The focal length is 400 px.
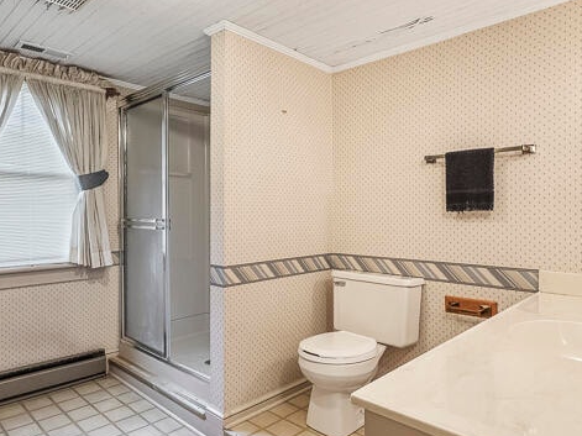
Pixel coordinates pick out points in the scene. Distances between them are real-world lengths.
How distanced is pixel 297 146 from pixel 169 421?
1.86 m

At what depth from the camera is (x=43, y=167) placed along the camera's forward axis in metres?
2.64

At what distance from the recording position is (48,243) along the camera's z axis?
8.77 ft

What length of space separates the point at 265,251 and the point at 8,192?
1743 millimetres

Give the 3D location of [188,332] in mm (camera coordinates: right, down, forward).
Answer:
(-846, 941, 3220)

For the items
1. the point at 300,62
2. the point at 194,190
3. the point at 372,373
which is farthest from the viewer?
the point at 194,190

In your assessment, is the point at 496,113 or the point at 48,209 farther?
the point at 48,209

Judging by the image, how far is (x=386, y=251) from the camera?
8.60ft

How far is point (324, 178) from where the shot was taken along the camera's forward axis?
9.28 feet

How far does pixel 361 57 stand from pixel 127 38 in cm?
149

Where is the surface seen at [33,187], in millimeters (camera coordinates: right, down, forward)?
(-1766, -212, 2595)

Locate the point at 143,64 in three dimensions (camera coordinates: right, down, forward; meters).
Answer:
(-1.05, -1.09, 2.75)

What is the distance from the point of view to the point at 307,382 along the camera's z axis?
2.65 meters

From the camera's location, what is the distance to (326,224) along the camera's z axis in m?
2.86

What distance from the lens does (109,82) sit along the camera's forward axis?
9.87ft

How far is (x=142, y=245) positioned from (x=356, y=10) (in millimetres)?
2137

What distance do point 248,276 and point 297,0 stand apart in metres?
1.46

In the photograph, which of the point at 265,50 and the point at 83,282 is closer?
the point at 265,50

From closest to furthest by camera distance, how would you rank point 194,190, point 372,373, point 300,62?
point 372,373
point 300,62
point 194,190

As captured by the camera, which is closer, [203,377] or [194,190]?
[203,377]

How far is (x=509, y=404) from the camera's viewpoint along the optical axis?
0.90 metres

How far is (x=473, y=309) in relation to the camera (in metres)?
2.27

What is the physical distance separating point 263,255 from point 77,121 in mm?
1688
